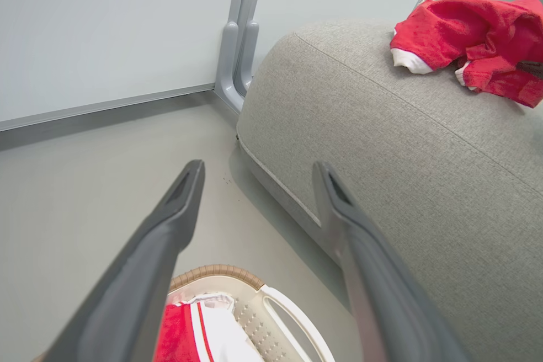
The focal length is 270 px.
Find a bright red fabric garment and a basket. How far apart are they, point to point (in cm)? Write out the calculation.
Bright red fabric garment: at (484, 31), depth ≈ 30.2 cm
Basket: at (219, 278), depth ≈ 29.6 cm
Offset across the image ≈ 41.4 cm
Depth offset = 30.2 − 29.6 = 0.6 cm
Distance = √(offset across the image² + depth offset²) = √(41.4² + 0.6²) = 41.4 cm
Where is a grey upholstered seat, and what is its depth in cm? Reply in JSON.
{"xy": [469, 169], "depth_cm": 27.0}
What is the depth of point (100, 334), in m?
0.05
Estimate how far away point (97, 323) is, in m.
0.05
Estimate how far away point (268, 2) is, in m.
0.66
